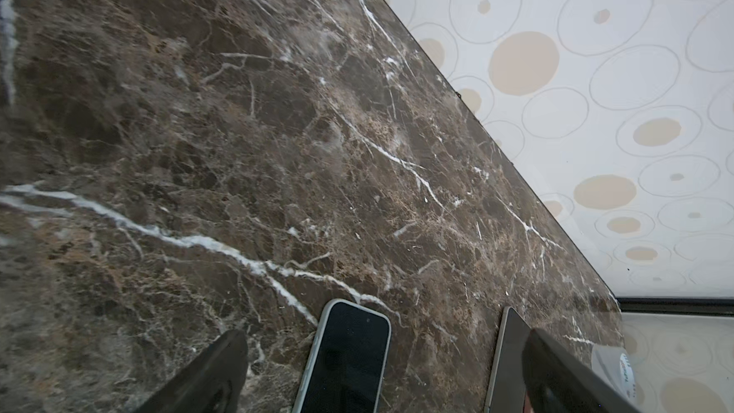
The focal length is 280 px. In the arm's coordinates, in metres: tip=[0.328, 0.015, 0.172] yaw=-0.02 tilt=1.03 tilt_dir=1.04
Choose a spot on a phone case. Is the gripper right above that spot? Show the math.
Phone case: at (327, 309)
Where the gripper would land: (250, 323)
Offset right in the picture ≈ 0.059 m
Offset up in the picture ≈ 0.009 m
Picture right, in the arm's axes = (cos(yaw), sin(yaw)) = (cos(-0.02), sin(-0.02)) = (1.000, -0.020)
Picture up, in the arm's axes = (-sin(yaw), cos(yaw)) = (0.020, 1.000)
Move = offset right × picture right + offset up × picture up = 0.059 × (1.000, -0.020) + 0.009 × (0.020, 1.000) = (0.059, 0.008) m
New position = tip + move = (0.328, 0.015) + (0.059, 0.008) = (0.387, 0.023) m
Distance to move = √(0.059² + 0.008²) = 0.060 m
Lined up (within 0.02 m)? 0.060 ≥ 0.02, so no
